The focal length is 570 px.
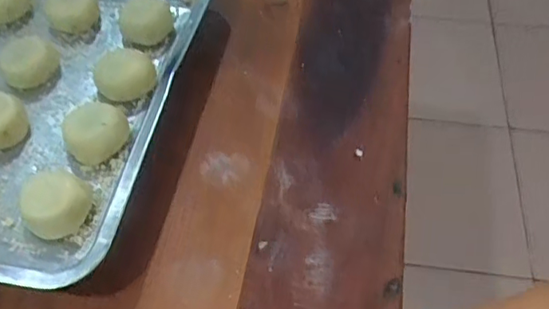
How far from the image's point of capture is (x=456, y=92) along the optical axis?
1.104 m

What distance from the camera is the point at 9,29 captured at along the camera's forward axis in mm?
619

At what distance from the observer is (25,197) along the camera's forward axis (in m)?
0.445

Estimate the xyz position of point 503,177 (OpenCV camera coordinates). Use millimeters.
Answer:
(564, 56, 1415)

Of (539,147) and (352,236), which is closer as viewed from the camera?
(352,236)

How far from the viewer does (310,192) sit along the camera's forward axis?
489 millimetres

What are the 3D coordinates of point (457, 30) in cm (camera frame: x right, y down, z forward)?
(25.9, -17.6, 81.3)

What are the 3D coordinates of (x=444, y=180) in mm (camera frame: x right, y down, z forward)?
(341, 52, 1155)

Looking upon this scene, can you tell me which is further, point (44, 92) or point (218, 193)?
point (44, 92)

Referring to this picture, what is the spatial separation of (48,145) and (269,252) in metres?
0.223

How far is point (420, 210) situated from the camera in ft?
3.555

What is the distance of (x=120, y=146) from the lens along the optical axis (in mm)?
506

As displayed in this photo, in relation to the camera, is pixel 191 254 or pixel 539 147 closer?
pixel 191 254

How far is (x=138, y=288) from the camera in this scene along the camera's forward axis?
43.9 cm

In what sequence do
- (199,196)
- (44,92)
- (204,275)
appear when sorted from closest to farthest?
(204,275) → (199,196) → (44,92)

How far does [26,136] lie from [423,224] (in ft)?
2.623

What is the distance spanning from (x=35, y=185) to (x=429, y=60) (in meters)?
0.585

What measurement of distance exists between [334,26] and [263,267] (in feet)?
1.804

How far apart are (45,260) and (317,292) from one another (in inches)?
8.29

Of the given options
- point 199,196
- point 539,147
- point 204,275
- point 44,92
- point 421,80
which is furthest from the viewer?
point 539,147

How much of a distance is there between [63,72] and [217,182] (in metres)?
0.208

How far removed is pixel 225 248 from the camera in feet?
1.503

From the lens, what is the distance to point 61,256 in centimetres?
44.6
